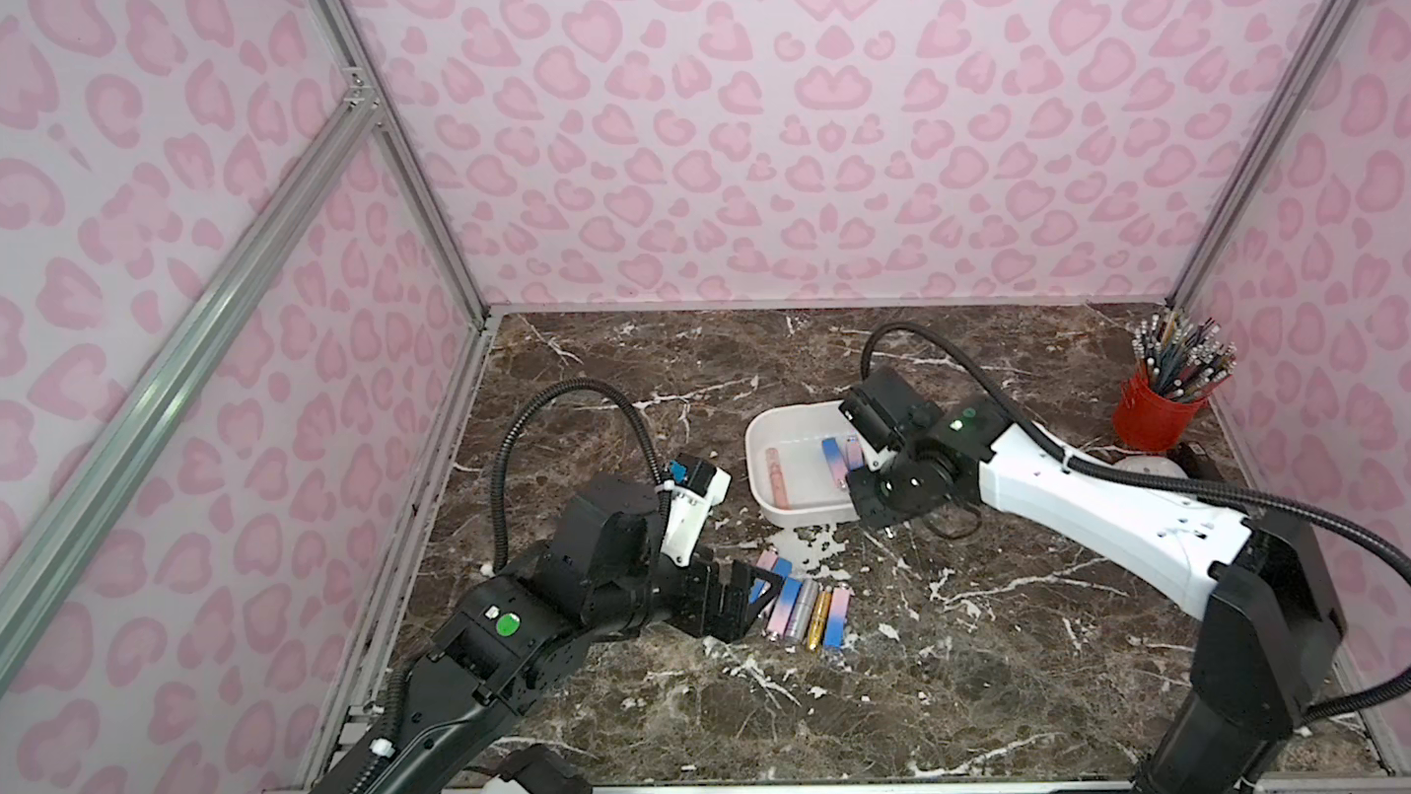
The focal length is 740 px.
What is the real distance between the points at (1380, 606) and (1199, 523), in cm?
60.3
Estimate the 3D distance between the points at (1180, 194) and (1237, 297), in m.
0.186
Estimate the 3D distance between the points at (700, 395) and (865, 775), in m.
0.561
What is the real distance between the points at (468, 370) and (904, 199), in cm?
75.3
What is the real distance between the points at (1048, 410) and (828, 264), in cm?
41.6
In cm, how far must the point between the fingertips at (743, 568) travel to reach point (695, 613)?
10.7
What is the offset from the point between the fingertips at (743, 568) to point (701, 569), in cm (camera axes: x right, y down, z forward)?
-2.9, -2.7, -10.3
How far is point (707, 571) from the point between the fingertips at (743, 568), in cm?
11.3
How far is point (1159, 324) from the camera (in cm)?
99.3
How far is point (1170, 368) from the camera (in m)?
0.992
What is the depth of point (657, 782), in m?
0.794
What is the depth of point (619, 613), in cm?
58.0
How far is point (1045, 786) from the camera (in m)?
0.787
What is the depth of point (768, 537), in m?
0.973
